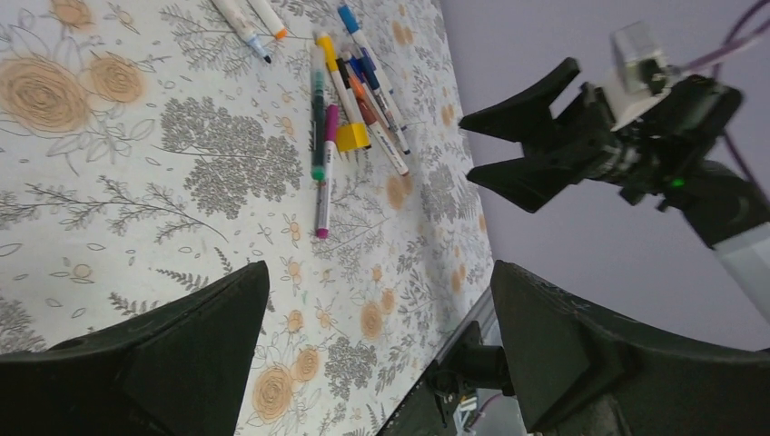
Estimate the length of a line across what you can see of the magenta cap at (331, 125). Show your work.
True span ≈ 4.0 cm
Endpoints: (331, 141), (332, 104)
Span in the image = √((332 − 331)² + (141 − 104)²) = 37 px
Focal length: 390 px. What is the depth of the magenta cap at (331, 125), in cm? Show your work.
Depth = focal length × true span ÷ span in the image = 390 × 4.0 ÷ 37 = 42.2 cm
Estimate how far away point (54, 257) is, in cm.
19.5
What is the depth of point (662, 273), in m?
0.733
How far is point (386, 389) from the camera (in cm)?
43.1
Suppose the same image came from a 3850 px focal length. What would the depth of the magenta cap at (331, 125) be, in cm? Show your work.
Depth = focal length × true span ÷ span in the image = 3850 × 4.0 ÷ 37 = 416.2 cm
